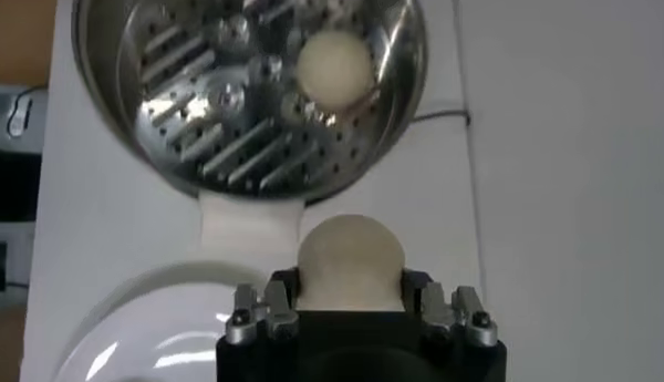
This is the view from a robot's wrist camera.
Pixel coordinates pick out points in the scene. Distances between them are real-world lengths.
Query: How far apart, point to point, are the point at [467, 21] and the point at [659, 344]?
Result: 59.9 centimetres
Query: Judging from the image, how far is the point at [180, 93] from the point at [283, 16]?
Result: 13.7 centimetres
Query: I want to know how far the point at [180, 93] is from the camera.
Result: 35.9 centimetres
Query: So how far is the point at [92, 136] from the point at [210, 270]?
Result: 23.8 centimetres
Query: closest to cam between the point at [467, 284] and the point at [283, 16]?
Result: the point at [283, 16]
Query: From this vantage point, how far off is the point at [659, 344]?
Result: 56.7 centimetres
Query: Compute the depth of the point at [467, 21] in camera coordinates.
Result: 60.0 centimetres
